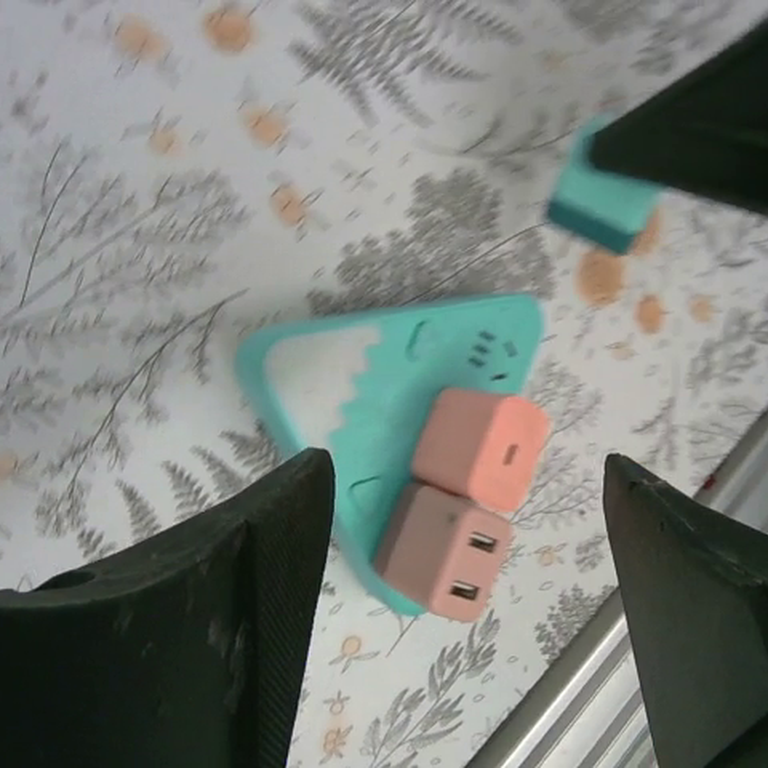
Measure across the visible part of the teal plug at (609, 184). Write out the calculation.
Actual span ≈ 3.9 cm
Edge pixels: (568, 165), (655, 206)
Span in pixels = √((655 − 568)² + (206 − 165)²) = 96 px
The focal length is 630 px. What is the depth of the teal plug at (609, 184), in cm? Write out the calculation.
Depth = focal length × actual span / span in pixels = 630 × 3.9 / 96 = 25.6 cm
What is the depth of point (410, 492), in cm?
25.0
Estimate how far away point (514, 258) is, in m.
0.322
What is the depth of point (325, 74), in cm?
28.5
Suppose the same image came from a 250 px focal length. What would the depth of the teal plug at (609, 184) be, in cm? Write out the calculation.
Depth = focal length × actual span / span in pixels = 250 × 3.9 / 96 = 10.2 cm
